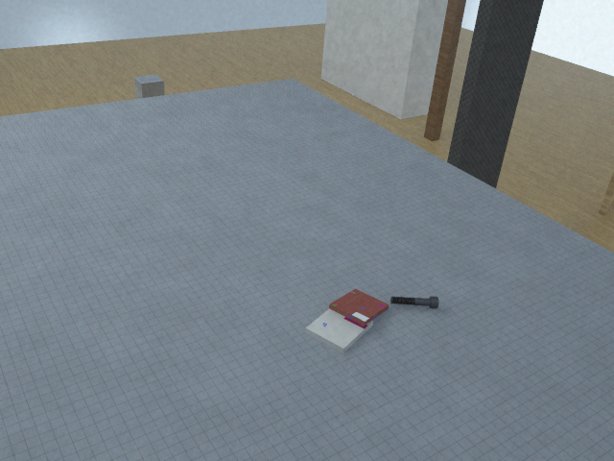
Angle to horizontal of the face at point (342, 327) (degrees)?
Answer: approx. 0 deg
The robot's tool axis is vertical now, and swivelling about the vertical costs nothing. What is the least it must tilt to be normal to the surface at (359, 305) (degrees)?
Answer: approx. 10 deg
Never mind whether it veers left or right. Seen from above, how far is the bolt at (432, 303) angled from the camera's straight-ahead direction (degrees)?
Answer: approx. 88 deg
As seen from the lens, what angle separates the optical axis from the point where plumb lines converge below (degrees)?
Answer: approx. 59 deg
